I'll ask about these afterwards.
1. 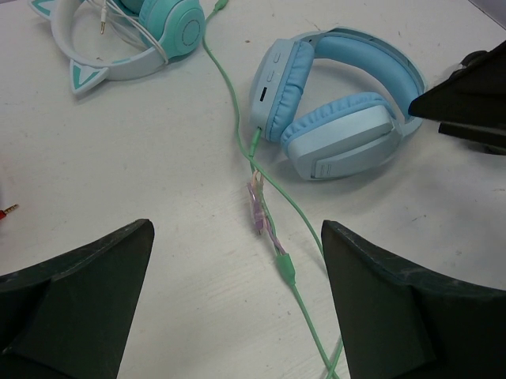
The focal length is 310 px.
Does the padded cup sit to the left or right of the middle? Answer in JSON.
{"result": "right"}
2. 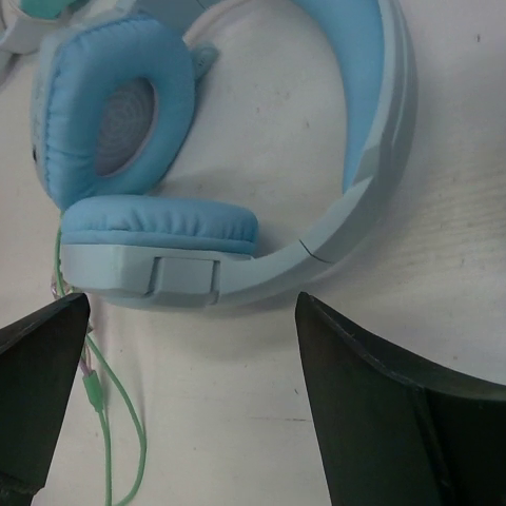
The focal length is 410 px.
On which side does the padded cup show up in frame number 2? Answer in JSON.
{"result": "left"}
